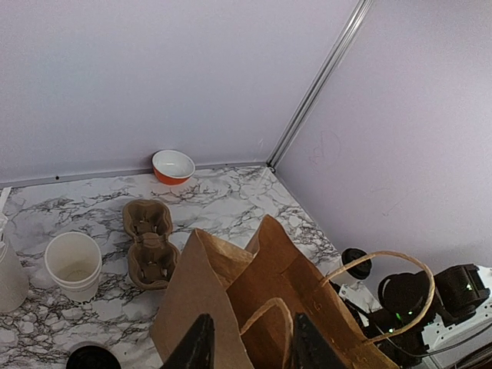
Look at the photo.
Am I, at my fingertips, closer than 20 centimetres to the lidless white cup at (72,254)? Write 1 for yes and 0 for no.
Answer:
0
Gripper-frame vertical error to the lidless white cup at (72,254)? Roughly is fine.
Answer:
Move the gripper 15 centimetres down.
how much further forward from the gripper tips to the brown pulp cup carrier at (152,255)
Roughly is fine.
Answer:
Looks like 32 centimetres.
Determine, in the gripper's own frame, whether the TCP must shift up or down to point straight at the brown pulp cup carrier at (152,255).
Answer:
You'd move down.
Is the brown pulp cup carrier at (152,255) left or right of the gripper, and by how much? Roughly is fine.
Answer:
Around 20 centimetres left.
